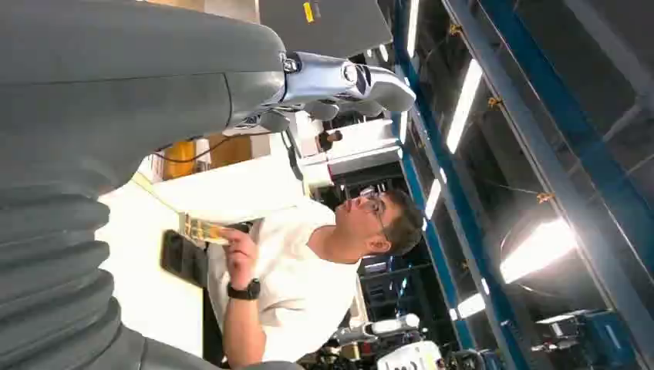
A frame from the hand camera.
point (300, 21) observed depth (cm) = 69
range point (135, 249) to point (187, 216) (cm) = 16
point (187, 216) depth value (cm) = 70
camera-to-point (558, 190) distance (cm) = 223
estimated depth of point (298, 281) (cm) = 83
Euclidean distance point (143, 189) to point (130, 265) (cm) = 14
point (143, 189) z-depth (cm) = 59
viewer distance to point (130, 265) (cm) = 52
